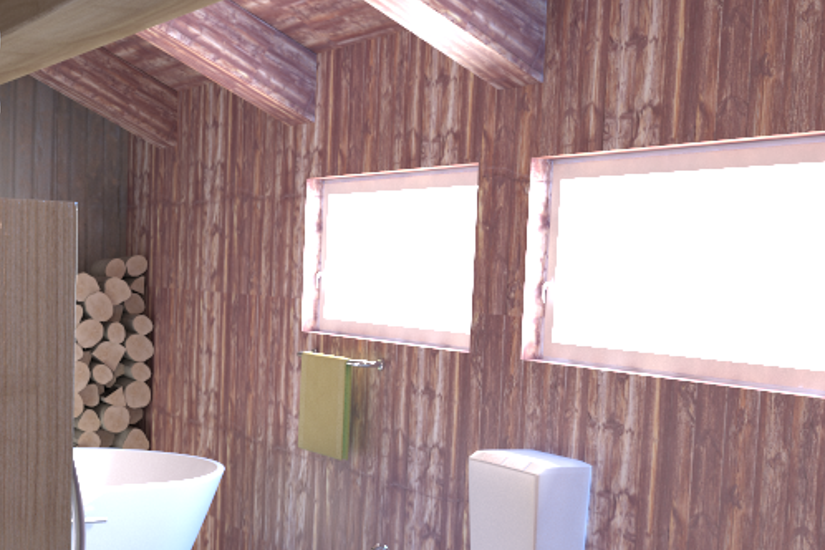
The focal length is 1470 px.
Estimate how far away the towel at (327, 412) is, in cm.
531.2
